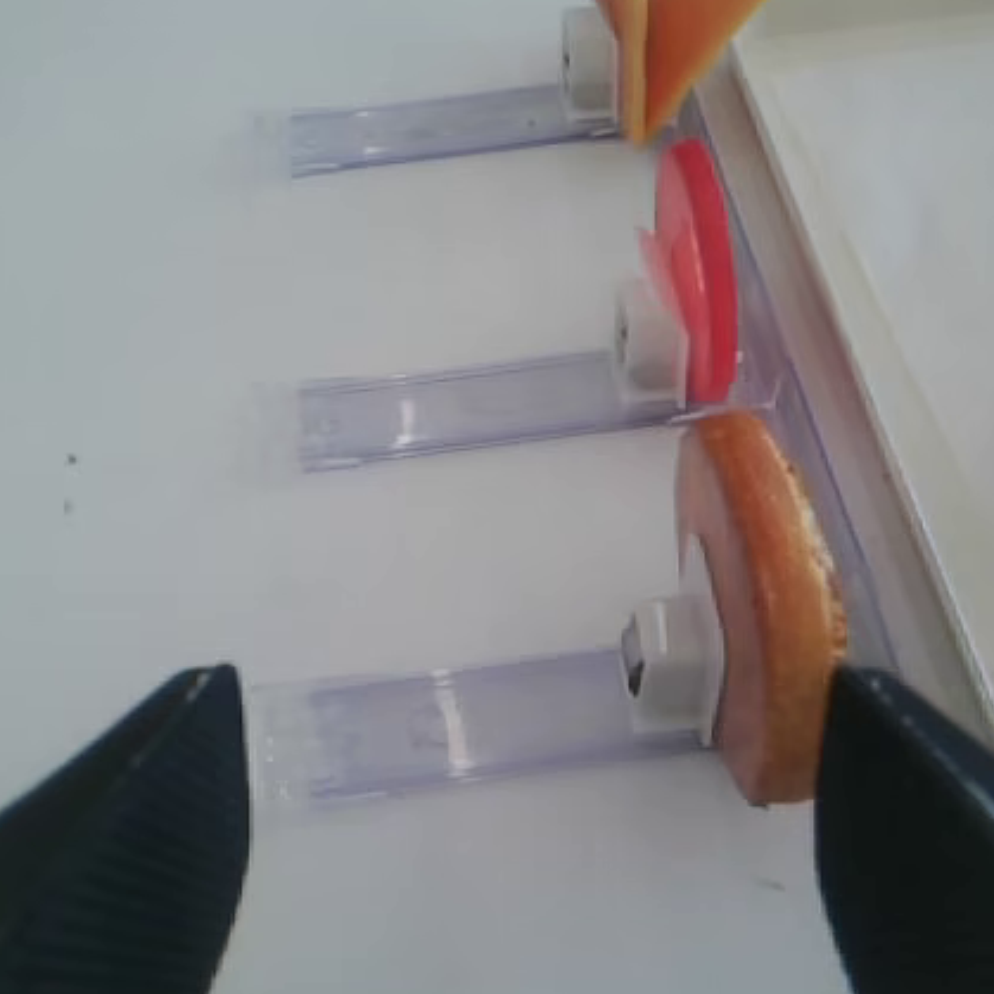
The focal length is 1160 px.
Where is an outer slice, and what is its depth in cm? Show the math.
Pixel: (743, 506)
Edge pixels: (731, 413), (802, 798)
Size in pixels = sqrt((802 - 731)^2 + (798 - 413)^2) = 391 px
Physical size: about 8.9 cm
Depth = focal length * physical size / size in pixels = 1160 * 8.9 / 391 = 26.4 cm
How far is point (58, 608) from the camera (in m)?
0.357
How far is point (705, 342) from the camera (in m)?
0.345
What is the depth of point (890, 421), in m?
0.386
